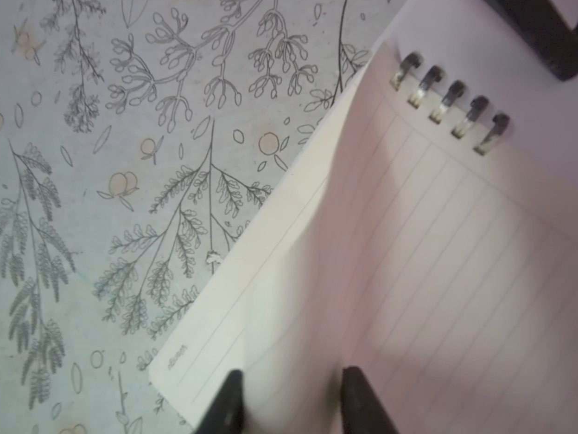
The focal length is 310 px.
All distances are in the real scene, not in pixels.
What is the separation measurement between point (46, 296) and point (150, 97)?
3.72 inches

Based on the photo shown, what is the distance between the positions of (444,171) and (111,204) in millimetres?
140

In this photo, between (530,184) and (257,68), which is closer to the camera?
(530,184)

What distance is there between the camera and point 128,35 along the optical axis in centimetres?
14.7

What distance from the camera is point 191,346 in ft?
0.421

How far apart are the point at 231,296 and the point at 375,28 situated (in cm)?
12.1

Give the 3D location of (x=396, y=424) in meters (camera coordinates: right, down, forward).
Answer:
(0.038, 0.067, 0.110)

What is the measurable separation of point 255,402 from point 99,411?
0.304ft

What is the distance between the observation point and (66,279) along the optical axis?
0.139m

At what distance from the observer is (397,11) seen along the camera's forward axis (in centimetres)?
13.1

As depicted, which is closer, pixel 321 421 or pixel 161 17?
pixel 321 421

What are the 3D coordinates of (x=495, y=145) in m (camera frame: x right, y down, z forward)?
(0.077, -0.025, 0.114)

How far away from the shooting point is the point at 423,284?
113mm

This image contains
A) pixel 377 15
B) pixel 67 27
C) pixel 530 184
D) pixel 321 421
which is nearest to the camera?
pixel 321 421

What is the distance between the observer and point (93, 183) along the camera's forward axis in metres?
0.142

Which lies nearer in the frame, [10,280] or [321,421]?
[321,421]

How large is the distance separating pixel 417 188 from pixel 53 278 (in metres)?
0.158

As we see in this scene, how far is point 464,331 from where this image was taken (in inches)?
4.32

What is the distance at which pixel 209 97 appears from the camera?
138 millimetres

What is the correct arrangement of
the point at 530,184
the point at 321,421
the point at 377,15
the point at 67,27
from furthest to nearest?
the point at 67,27, the point at 377,15, the point at 530,184, the point at 321,421

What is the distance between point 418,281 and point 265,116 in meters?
0.087

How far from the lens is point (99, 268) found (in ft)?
0.450

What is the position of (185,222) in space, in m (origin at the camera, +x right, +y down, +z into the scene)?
(-0.044, 0.002, 0.134)
